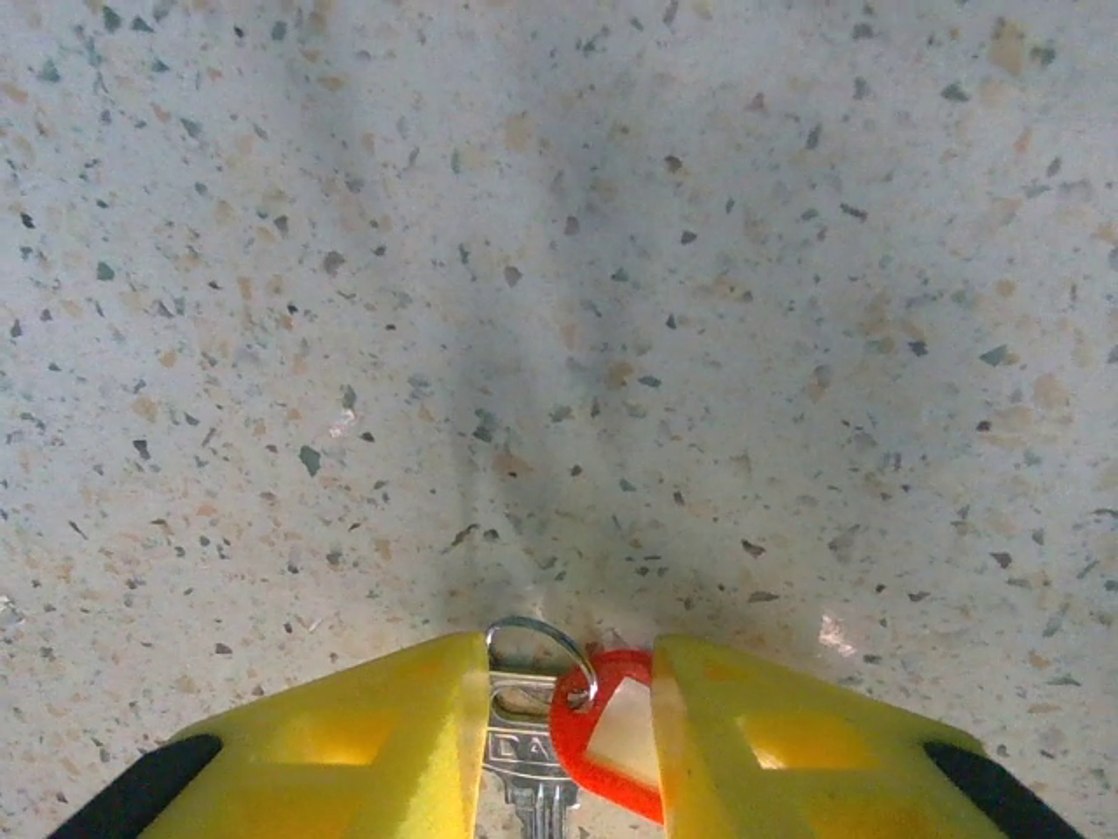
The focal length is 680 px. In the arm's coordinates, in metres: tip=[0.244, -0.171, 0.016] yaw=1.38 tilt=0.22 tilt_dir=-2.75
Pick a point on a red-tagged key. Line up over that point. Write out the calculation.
Red-tagged key: pixel (526, 778)
Where the gripper would land: (574, 637)
Gap right in the picture ≈ -0.007 m
Gap up in the picture ≈ -0.026 m
Picture right, in the arm's axes = (cos(yaw), sin(yaw)) = (cos(1.38), sin(1.38)) = (0.190, 0.982)
Picture up, in the arm's axes = (-sin(yaw), cos(yaw)) = (-0.982, 0.190)
Move = gap right × picture right + gap up × picture up = -0.007 × (0.190, 0.982) + (-0.026) × (-0.982, 0.190) = (0.024, -0.012) m
Goal = tip + move = (0.244, -0.171) + (0.024, -0.012) = (0.268, -0.183) m
Length of the move = √(0.024² + (-0.012)²) = 0.027 m
Lined up before moving (within 0.02 m)? 0.027 ≥ 0.02, so no
